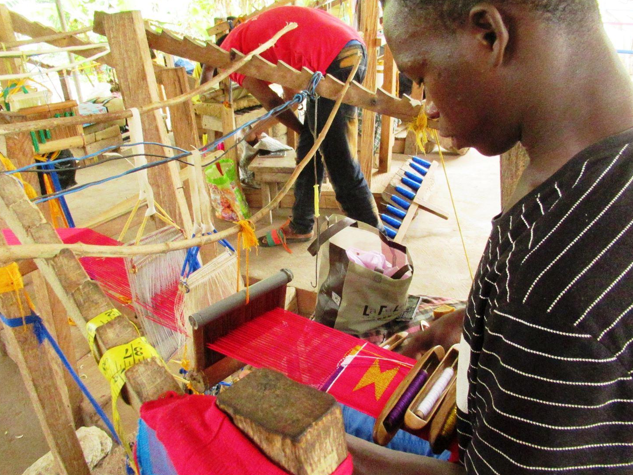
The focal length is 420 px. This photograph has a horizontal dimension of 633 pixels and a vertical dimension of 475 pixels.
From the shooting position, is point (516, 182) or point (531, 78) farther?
point (516, 182)

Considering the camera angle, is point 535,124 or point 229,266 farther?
point 229,266

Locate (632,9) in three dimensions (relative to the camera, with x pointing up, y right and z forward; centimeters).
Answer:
(475, 657, 862)

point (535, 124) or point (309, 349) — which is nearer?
point (535, 124)

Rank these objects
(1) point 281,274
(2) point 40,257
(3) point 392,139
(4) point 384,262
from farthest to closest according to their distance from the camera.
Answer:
(3) point 392,139 > (4) point 384,262 > (1) point 281,274 > (2) point 40,257

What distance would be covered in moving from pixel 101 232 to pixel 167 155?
0.88 metres

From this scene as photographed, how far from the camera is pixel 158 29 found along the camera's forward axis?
5.23 ft

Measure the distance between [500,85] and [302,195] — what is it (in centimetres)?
279

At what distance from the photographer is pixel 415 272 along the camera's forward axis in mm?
3101

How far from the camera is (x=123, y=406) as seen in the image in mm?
2155

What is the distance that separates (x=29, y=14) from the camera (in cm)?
819

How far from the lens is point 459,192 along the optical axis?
4.62 m

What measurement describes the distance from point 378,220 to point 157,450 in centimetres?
284

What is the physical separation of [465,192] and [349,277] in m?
3.05

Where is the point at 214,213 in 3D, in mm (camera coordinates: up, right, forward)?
(232, -955, 3925)

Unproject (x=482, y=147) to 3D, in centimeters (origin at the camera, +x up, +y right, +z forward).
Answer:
(16, 30, 75)

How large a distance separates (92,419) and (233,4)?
23.5 ft

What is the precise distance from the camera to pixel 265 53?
273 cm

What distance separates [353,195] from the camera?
3127 millimetres

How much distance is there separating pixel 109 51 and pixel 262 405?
1.47 m

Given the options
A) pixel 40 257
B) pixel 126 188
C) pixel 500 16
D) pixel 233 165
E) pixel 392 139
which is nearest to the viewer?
pixel 500 16

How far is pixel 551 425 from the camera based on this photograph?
0.57 m

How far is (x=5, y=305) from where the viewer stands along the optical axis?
44.4 inches
